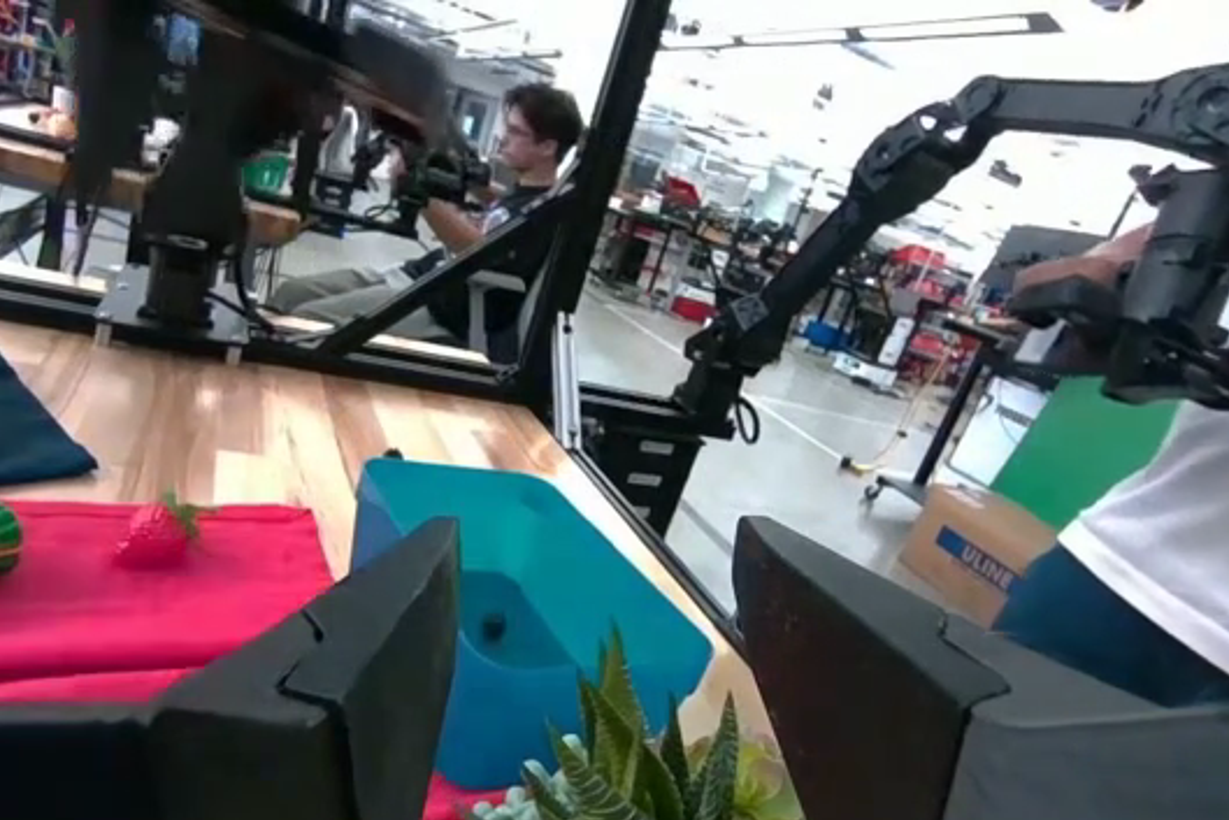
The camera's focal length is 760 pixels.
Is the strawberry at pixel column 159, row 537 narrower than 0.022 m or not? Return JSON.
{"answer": false}
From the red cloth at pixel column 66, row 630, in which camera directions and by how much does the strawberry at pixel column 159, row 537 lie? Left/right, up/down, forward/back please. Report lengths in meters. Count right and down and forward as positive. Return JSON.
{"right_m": 0.01, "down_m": -0.03, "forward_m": 0.07}
